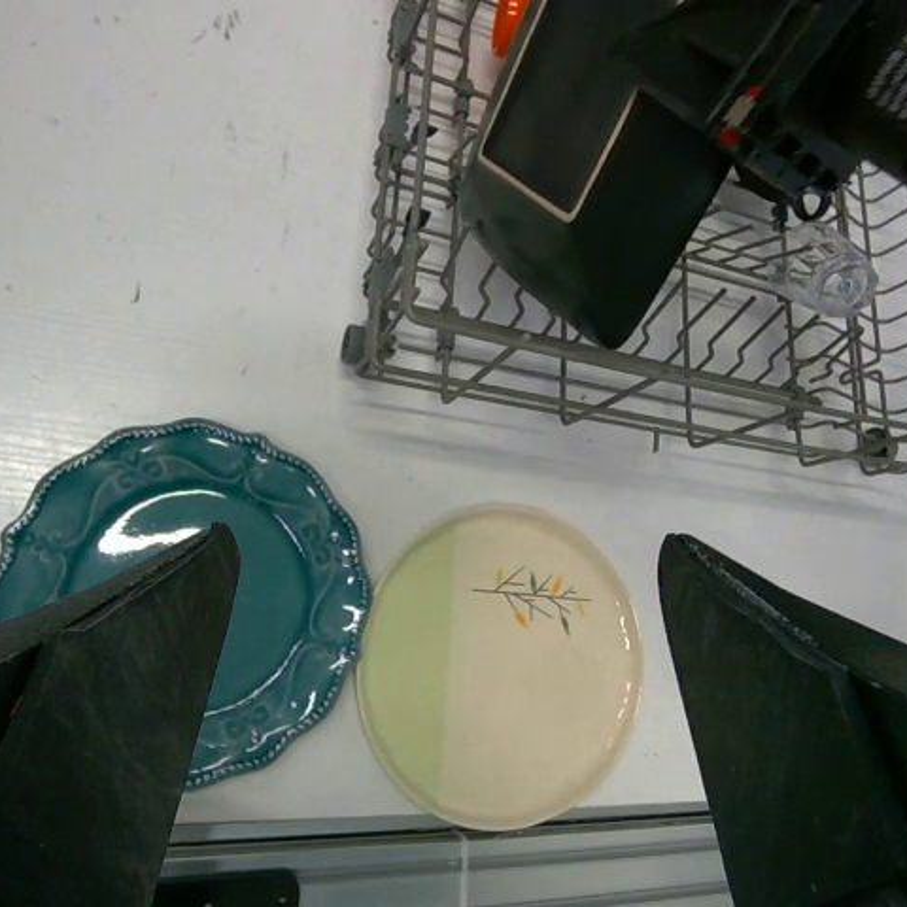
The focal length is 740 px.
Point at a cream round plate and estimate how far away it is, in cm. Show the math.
Location: (497, 662)
Opposite edges: (469, 828), (533, 509)
Apparent size = sqrt((533 - 469)^2 + (828 - 509)^2) = 325 px
True size ≈ 21.2 cm
Distance from the camera = focal length * true size / apparent size = 740 * 21.2 / 325 = 48.3 cm
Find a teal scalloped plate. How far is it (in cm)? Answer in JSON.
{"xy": [276, 596], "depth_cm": 45.0}
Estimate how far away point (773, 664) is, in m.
0.093
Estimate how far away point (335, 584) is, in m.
0.458
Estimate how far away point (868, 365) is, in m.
0.685
